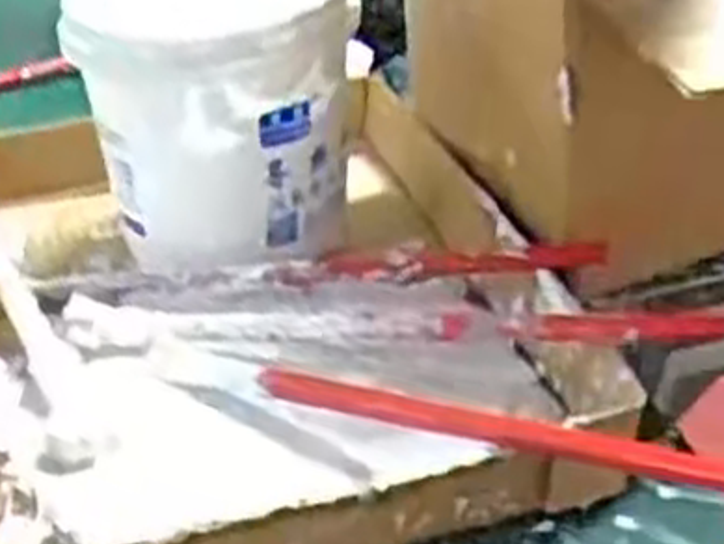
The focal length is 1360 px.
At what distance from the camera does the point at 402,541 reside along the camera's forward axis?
45.1 centimetres

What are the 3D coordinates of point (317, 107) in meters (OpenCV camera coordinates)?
(-0.019, -0.070, 0.576)

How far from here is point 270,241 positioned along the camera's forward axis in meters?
0.60

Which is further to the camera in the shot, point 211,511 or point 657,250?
point 657,250

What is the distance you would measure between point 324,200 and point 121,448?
0.528ft

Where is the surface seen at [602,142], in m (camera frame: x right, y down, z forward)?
(0.106, -0.057, 0.597)

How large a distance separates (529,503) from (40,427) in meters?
0.19

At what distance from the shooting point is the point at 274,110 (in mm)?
562

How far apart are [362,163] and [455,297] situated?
0.14 m

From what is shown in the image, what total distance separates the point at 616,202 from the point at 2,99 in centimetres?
37.6

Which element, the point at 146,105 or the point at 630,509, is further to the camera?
the point at 146,105

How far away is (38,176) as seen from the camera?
26.71 inches

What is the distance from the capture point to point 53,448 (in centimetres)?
50.1

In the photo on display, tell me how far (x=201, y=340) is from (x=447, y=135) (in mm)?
166

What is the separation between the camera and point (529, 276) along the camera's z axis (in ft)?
1.79

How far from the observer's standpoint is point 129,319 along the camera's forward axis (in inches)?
22.02

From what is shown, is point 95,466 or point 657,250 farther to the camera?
point 657,250

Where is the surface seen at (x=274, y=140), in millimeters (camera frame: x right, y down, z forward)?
(-36, -55, 568)

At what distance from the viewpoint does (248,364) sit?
20.96 inches

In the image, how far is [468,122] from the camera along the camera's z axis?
0.62 meters

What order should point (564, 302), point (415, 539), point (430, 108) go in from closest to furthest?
1. point (415, 539)
2. point (564, 302)
3. point (430, 108)

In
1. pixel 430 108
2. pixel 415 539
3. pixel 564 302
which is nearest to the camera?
pixel 415 539

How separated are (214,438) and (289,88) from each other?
14.8 centimetres
